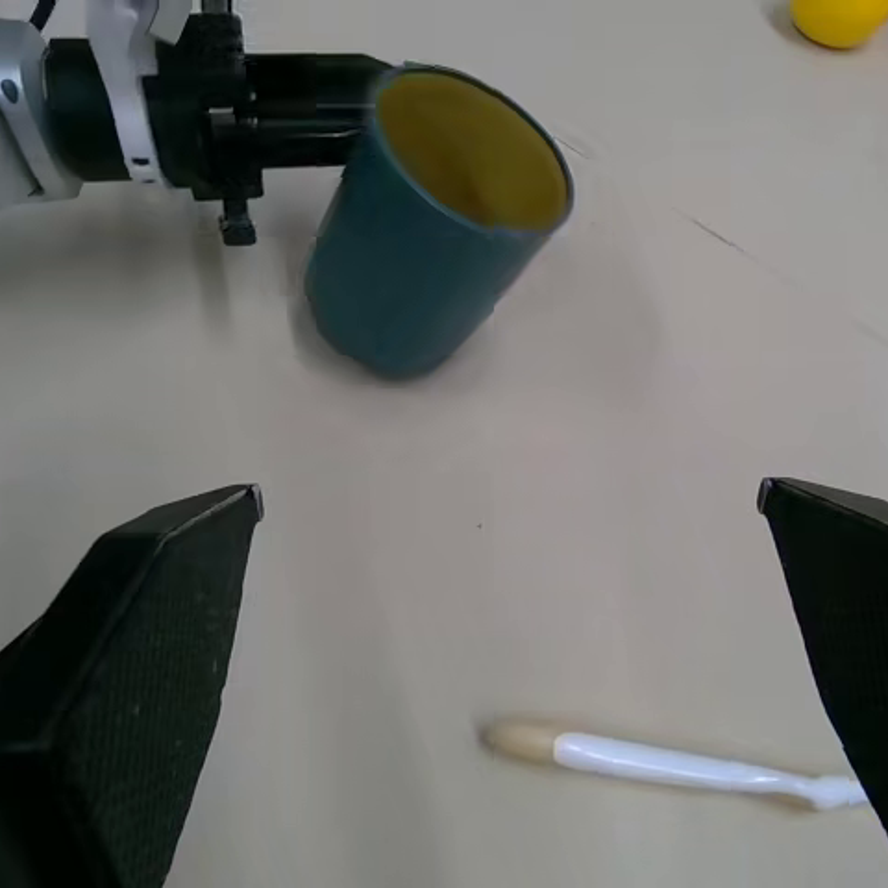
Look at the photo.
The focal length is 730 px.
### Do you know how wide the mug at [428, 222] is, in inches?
The real width of the mug at [428, 222] is roughly 3 in.

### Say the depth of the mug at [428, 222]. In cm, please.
Along the camera's viewing axis, the mug at [428, 222] is 23 cm out.

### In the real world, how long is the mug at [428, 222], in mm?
The physical length of the mug at [428, 222] comes to roughly 116 mm.

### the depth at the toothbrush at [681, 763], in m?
The depth of the toothbrush at [681, 763] is 0.26 m.

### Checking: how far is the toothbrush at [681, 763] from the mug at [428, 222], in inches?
distance from the toothbrush at [681, 763] to the mug at [428, 222] is roughly 8 in

